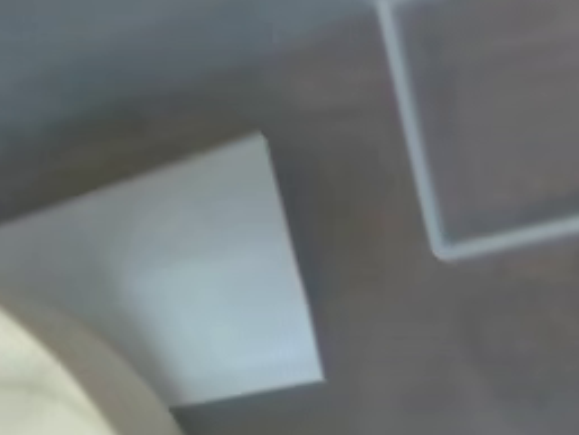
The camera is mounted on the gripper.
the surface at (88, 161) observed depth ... 24 centimeters
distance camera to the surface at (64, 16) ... 24 centimeters
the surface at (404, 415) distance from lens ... 19 centimeters
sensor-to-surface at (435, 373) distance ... 19 centimeters
